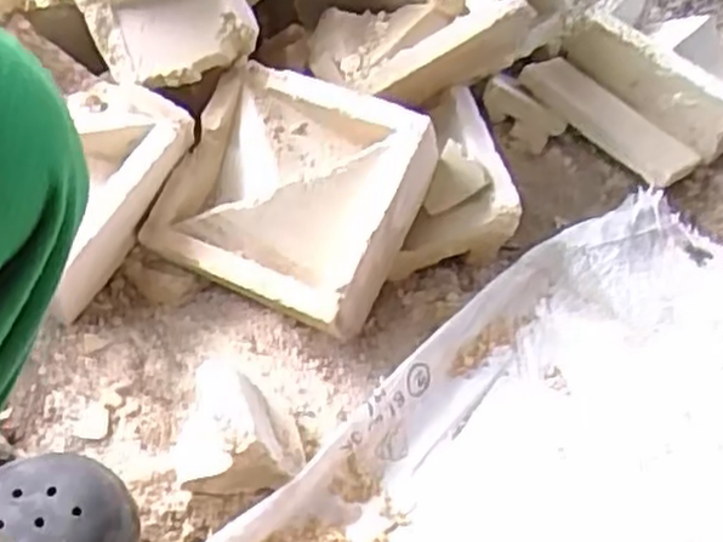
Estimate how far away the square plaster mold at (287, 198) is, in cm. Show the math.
Endpoints: (185, 155), (398, 252)
Physical span ≈ 21.7 cm
Apparent span = √((398 − 185)² + (252 − 155)²) = 234 px
Focal length ≈ 860 px
Distance from the camera = focal length × physical span ÷ apparent span = 860 × 21.7 ÷ 234 = 79.8 cm
